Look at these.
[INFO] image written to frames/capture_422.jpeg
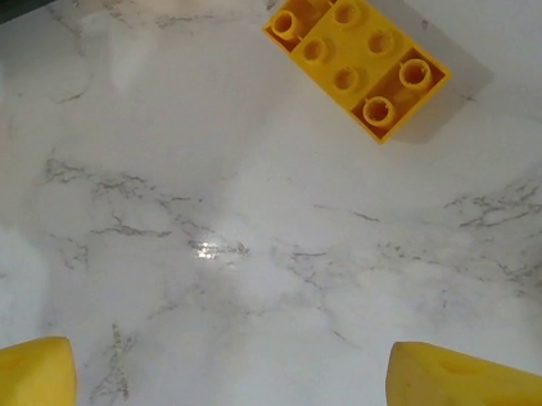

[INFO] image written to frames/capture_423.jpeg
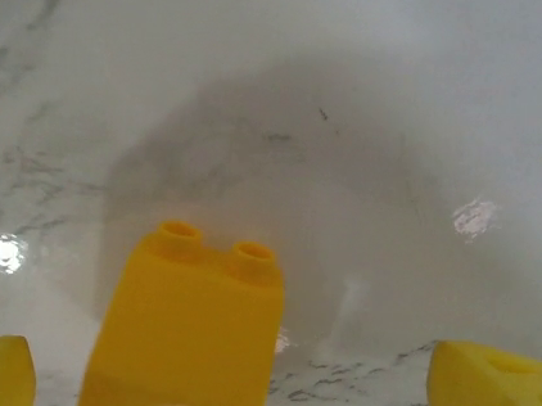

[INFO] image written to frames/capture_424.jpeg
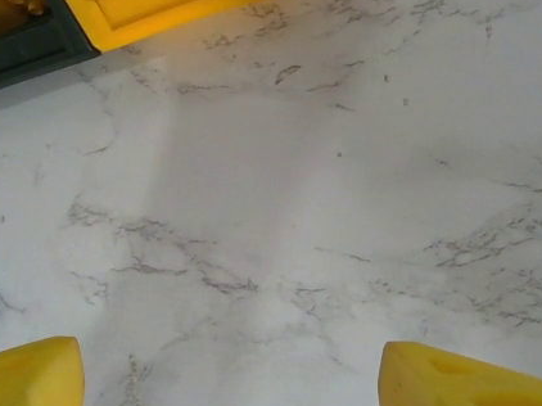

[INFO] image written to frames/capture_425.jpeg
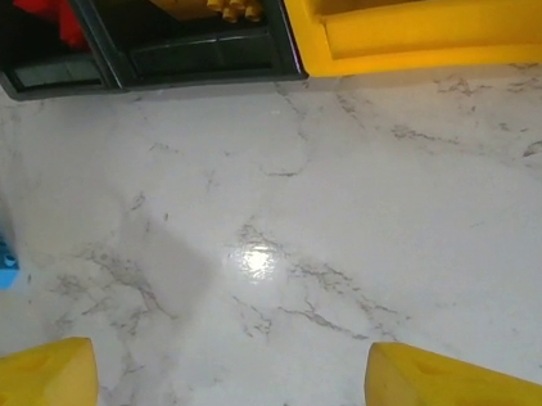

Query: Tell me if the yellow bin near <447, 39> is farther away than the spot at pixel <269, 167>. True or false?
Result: false
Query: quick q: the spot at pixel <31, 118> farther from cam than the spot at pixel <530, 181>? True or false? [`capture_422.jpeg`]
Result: true
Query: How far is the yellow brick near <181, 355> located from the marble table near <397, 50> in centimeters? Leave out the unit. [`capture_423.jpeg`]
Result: 7.3
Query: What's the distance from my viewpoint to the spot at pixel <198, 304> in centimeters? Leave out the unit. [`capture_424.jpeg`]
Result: 25.4
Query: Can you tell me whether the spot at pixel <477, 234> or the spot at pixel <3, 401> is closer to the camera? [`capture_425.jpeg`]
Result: spot at pixel <3, 401>
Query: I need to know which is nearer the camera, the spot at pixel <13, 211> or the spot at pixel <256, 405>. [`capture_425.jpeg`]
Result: spot at pixel <256, 405>
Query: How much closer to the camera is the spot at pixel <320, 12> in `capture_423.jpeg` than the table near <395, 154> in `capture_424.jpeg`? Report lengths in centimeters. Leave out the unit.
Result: 12.7
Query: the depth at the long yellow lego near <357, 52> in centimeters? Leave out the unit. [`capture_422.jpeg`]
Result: 17.2
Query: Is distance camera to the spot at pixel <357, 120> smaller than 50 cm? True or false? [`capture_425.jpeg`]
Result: true
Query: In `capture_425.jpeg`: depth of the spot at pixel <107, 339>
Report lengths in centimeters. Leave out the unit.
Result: 31.8
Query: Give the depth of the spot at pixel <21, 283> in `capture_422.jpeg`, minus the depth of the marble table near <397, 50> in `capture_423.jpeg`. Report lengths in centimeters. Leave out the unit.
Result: 15.9
